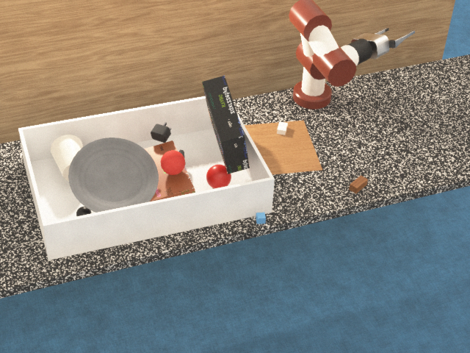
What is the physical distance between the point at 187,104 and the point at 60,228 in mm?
589

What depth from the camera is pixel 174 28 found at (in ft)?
9.183

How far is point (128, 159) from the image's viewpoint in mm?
2339

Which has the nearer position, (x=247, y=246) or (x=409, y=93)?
(x=409, y=93)

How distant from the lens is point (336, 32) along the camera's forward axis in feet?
9.996

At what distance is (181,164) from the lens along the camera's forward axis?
230.3cm

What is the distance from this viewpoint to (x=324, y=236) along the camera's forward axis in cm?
328.4

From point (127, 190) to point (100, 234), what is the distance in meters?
0.155

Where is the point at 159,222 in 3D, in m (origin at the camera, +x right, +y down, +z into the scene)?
(-0.193, 0.117, 2.243)

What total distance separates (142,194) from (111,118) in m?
0.301

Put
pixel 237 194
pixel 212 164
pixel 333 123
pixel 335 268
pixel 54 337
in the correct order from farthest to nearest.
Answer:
pixel 335 268
pixel 54 337
pixel 333 123
pixel 212 164
pixel 237 194

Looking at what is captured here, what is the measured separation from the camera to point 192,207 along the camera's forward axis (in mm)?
2246

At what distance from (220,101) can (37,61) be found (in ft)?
2.328

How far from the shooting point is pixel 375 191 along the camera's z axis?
243.9 centimetres

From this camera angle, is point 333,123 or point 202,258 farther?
point 202,258

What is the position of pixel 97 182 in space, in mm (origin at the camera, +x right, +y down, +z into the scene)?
(-360, 14, 2292)

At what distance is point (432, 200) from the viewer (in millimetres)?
3458
